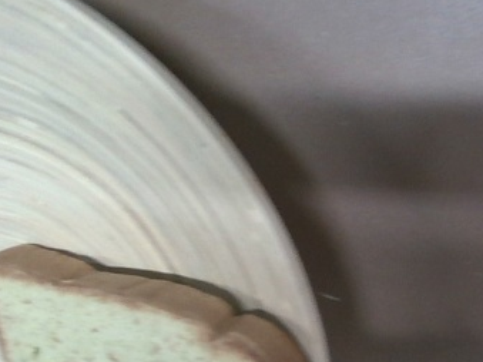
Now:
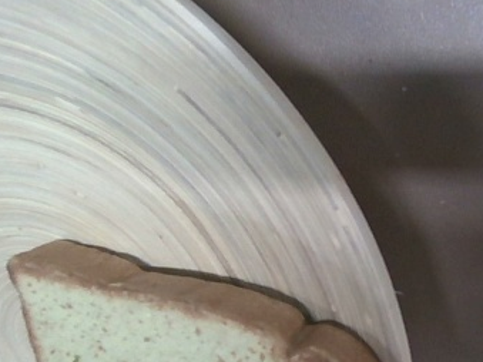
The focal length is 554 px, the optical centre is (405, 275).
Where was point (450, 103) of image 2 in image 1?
[383, 137]
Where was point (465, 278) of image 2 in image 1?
[393, 288]
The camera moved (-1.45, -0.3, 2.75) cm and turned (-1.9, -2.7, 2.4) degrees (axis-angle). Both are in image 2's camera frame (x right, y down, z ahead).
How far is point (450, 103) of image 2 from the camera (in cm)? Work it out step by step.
In image 1: (383, 137)
Lens distortion: small
Without the rotation = (383, 137) rotated by (1.9, 2.7, -2.4) degrees = (403, 118)
Disparity in x = 403 - 450 = -47 px
Pixels from centre = 403 - 405 = -2 px
Depth = (focal length * move right - pixels from centre * move ahead) / disparity = (554 * (-1.45) - (-2) * 2.75) / (-47) = (-803.3 - (-5.5)) / (-47) = -797.8 / (-47) = 17.0 cm
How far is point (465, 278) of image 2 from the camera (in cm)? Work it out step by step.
In image 1: (393, 288)
Lens distortion: small
Without the rotation = (393, 288) rotated by (1.9, 2.7, -2.4) degrees = (419, 270)
Disparity in x = 419 - 465 = -46 px
Pixels from centre = 419 - 405 = 14 px
Depth = (focal length * move right - pixels from centre * move ahead) / disparity = (554 * (-1.45) - 14 * 2.75) / (-46) = (-803.3 - 38.5) / (-46) = -841.8 / (-46) = 18.3 cm
